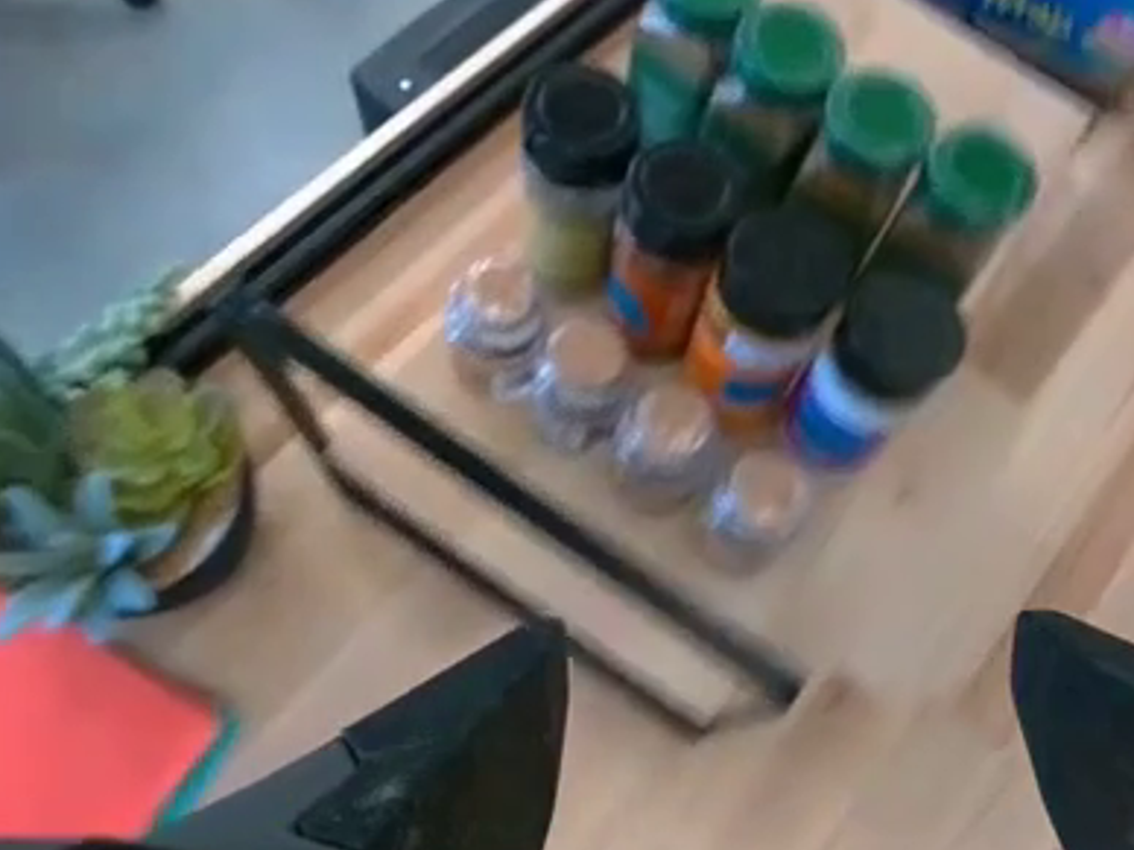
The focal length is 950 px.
Suppose each object is pasted where the other one was. Is the silver-lidded spice jar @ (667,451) now to the right or left of the potted plant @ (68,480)?
A: left
B: right
A
If the image were cropped to keep only x < width / 2, would the potted plant be cut out?
A: yes
B: no
B
